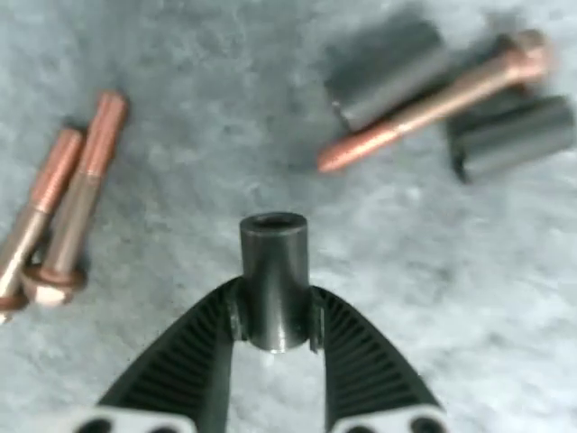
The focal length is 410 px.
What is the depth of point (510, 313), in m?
0.15
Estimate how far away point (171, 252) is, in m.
0.15
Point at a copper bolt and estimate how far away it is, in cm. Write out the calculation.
Pixel: (52, 281)
Edges: (43, 303), (124, 119)
Size in the image = sqrt((124 - 43)^2 + (303 - 119)^2) = 201 px
Real size: about 6.8 cm
Distance from the camera = focal length * real size / size in the image = 410 * 6.8 / 201 = 13.9 cm
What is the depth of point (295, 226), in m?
0.11
